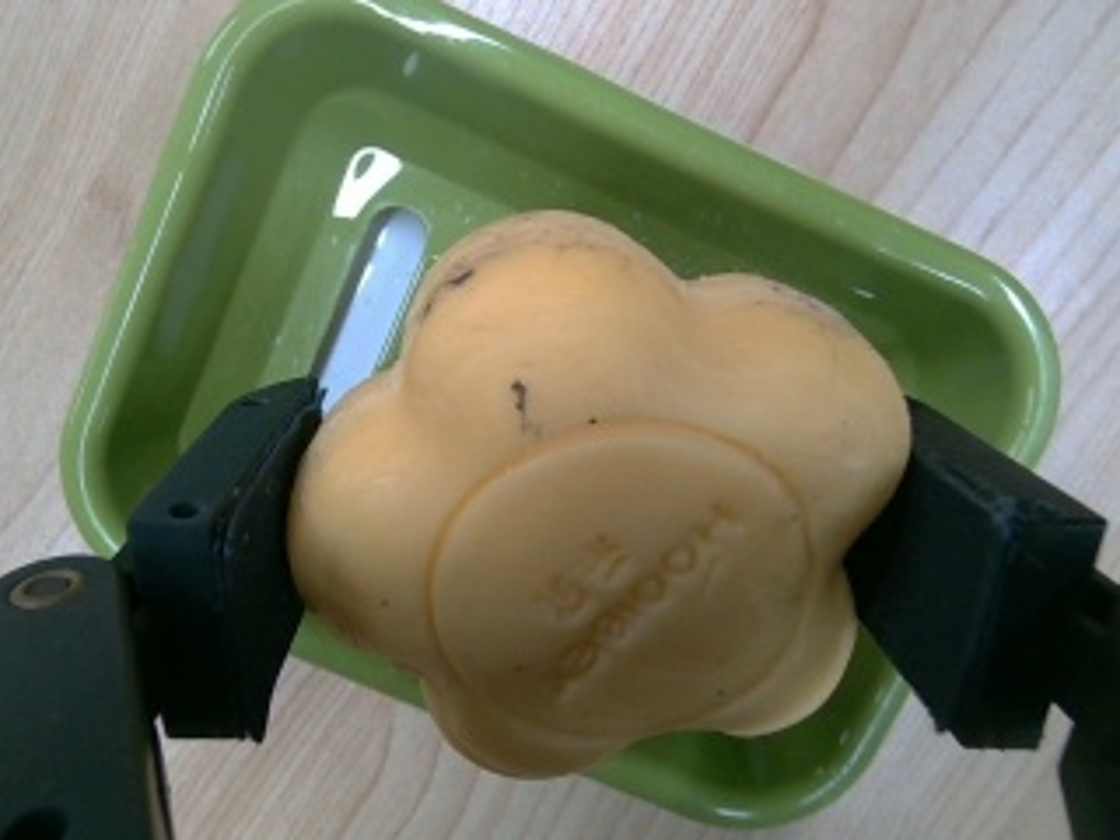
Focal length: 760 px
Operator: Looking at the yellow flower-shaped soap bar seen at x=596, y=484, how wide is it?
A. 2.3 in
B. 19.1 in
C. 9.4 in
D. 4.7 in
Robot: A
